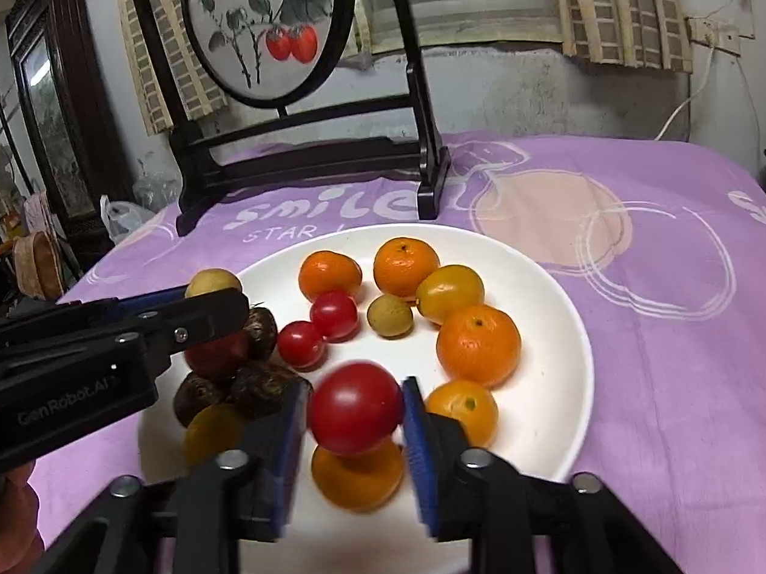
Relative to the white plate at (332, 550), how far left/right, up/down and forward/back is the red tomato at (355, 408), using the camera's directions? 10 mm to the right, 78 mm up, 29 mm back.
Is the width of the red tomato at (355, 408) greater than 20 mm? Yes.
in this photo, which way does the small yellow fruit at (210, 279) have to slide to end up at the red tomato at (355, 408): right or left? Right.
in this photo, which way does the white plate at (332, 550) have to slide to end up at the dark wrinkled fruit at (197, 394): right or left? Left.
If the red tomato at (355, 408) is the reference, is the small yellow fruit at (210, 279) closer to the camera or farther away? Farther.
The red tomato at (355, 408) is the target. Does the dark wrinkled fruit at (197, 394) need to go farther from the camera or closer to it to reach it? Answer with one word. Closer.
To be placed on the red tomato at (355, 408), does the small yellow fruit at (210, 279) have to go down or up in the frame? Down.
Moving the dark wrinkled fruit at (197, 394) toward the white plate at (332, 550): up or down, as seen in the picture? Down.
